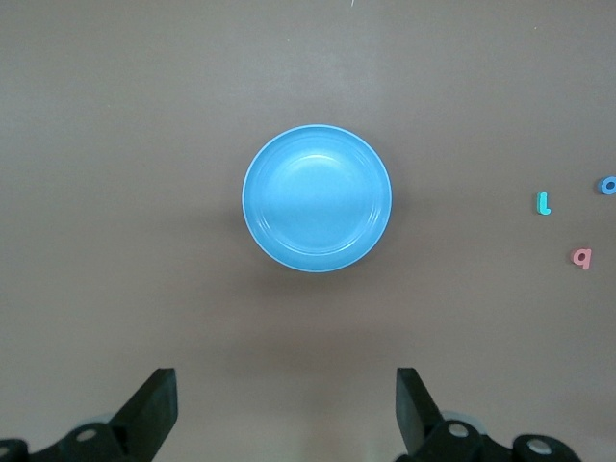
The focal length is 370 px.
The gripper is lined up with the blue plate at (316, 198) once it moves 17 millimeters right and 81 millimeters up.
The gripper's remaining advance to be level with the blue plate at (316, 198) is 353 millimeters.
